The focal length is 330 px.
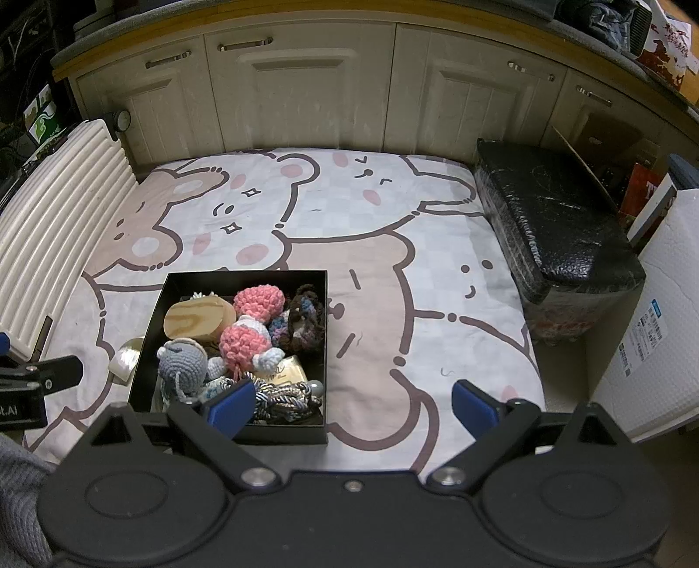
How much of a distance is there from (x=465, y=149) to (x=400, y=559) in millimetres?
671

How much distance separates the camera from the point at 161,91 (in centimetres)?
43.2

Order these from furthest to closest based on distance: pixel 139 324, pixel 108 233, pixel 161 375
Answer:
pixel 108 233 > pixel 139 324 > pixel 161 375

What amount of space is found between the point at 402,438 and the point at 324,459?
0.254 feet

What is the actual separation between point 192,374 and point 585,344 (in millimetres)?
617

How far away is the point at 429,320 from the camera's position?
37.9cm

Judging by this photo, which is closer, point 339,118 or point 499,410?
point 499,410

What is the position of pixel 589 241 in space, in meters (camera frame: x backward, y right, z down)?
(-0.374, 0.332, -0.087)

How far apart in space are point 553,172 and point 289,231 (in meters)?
0.469

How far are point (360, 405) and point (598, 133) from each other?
0.685 m

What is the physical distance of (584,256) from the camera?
361 mm

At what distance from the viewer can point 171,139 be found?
1.740ft

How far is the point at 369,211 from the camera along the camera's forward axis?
0.497 m

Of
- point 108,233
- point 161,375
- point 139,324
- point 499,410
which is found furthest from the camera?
point 108,233

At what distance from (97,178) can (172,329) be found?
0.406 metres

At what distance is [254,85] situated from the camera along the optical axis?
466mm

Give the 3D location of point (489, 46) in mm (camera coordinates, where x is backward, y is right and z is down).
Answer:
(-381, 217, -429)

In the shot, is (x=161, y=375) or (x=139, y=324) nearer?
(x=161, y=375)

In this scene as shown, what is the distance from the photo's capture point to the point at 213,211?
18.98 inches

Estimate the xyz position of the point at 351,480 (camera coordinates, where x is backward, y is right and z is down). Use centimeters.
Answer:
(-5.5, -0.2, 3.4)

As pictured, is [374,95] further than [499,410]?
Yes

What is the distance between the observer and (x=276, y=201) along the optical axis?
1.638ft

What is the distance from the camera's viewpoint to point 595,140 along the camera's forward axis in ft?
1.554
